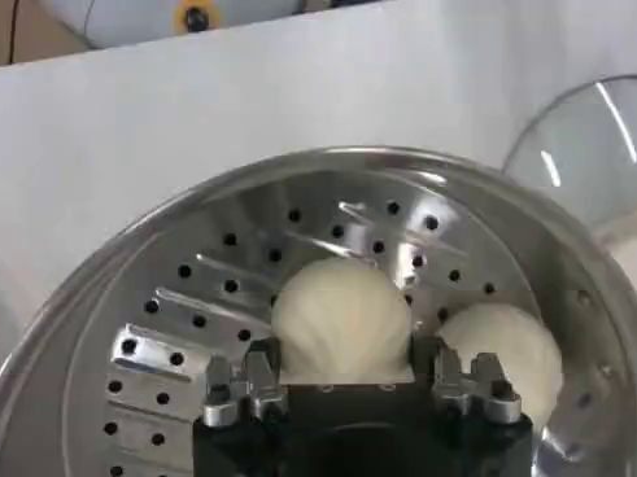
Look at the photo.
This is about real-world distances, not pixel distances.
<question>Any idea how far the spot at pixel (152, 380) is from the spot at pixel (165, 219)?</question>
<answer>4.6 inches</answer>
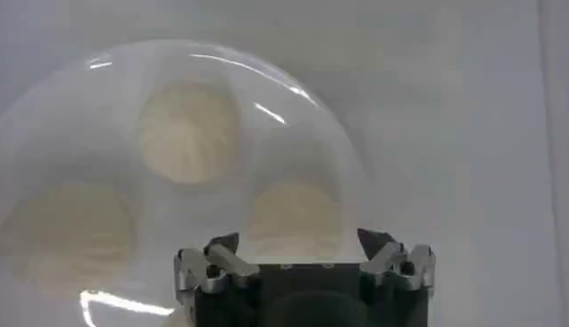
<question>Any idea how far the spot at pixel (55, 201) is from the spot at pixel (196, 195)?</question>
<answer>4.2 inches</answer>
